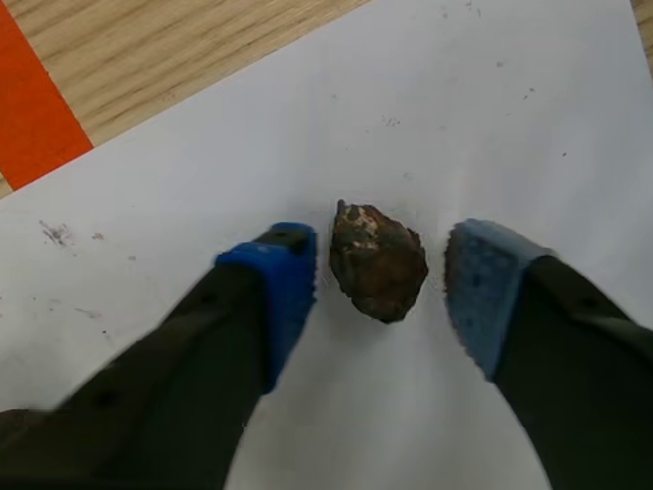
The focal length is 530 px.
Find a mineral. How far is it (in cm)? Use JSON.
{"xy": [379, 263], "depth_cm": 12.1}
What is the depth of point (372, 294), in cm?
12.4
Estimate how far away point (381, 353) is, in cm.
13.2
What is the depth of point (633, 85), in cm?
12.1
